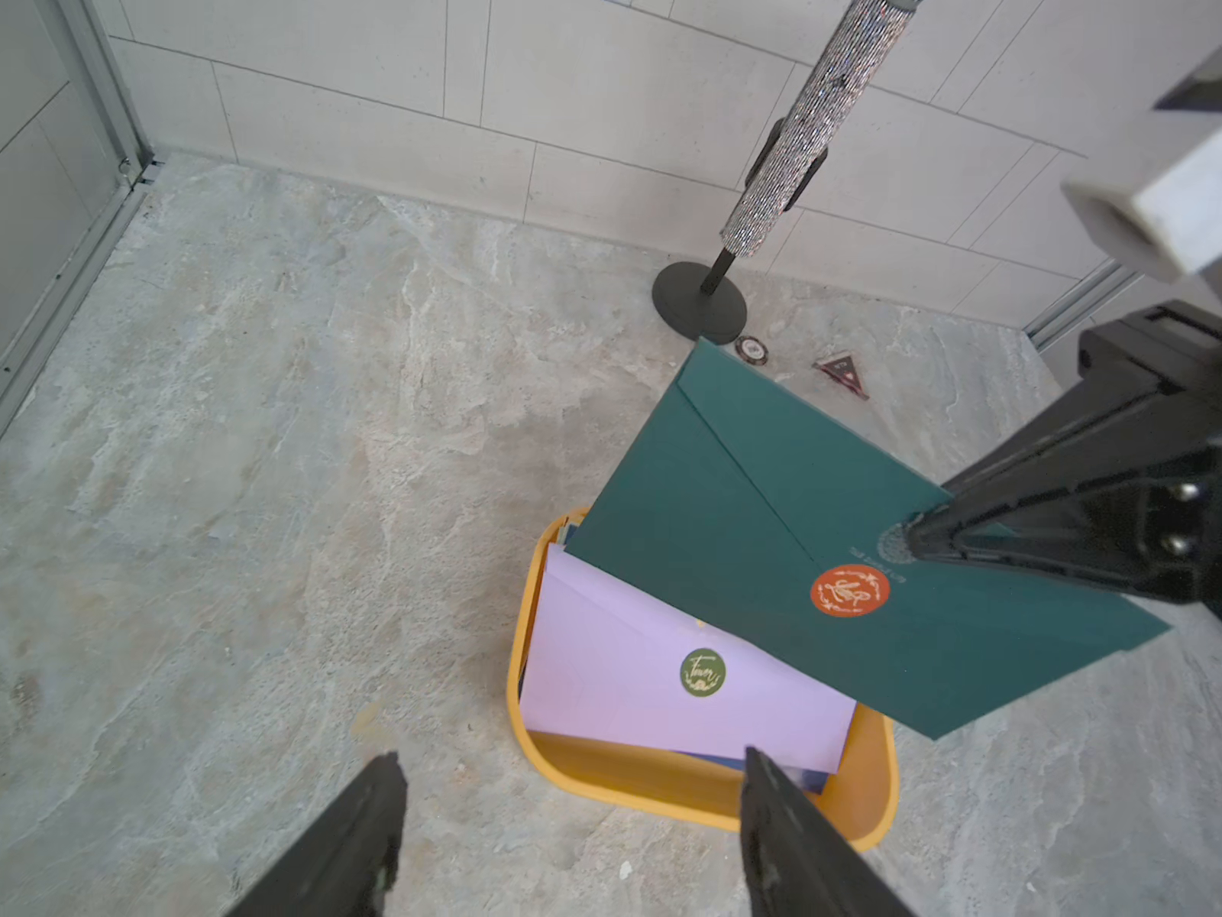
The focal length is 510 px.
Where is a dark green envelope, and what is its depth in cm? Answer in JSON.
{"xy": [750, 498], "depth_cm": 20.3}
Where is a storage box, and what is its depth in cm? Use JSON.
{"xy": [683, 788], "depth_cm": 30.9}
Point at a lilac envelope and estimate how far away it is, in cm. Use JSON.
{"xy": [618, 673], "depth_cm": 31.3}
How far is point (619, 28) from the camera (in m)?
0.458
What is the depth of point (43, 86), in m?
0.401
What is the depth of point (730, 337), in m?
0.543
